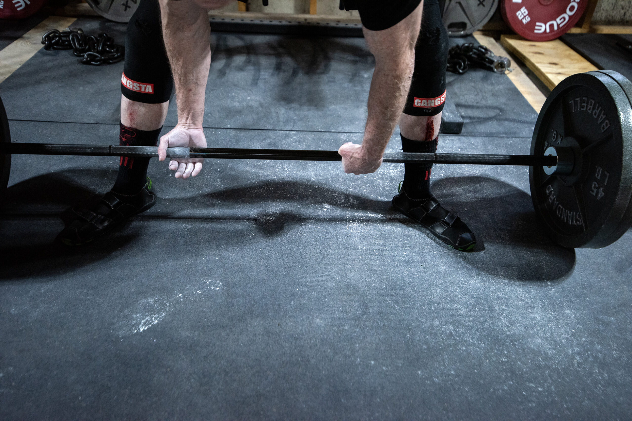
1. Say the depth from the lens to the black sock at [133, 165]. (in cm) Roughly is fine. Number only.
122
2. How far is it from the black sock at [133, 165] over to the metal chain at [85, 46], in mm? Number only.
1121
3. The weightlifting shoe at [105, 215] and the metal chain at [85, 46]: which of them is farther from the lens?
metal chain
